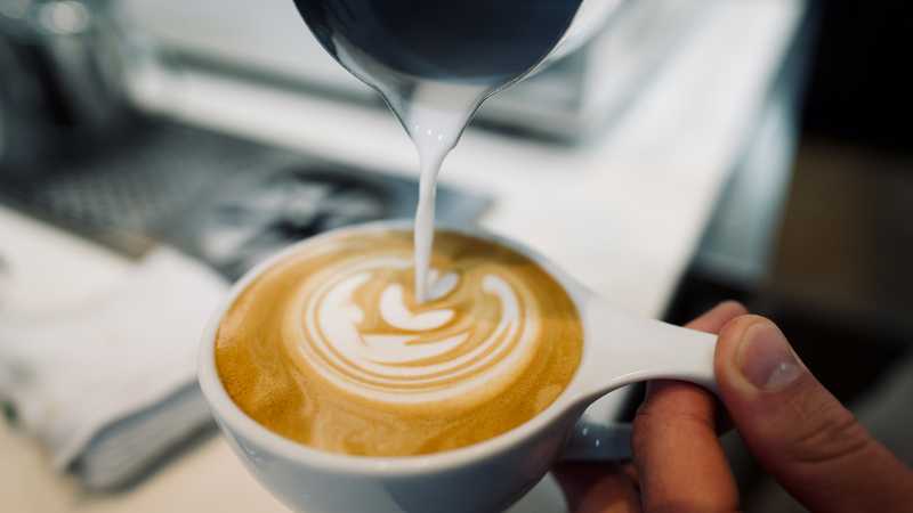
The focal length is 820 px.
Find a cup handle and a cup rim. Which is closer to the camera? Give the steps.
Cup handle: pixel (630, 365), depth ≈ 19.6 cm
Cup rim: pixel (376, 462), depth ≈ 17.4 cm
Compare the depths: 17.4 < 19.6
Closer to the camera: cup rim
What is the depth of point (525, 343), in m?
0.22
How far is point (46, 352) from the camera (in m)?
0.26
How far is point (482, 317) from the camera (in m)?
0.23
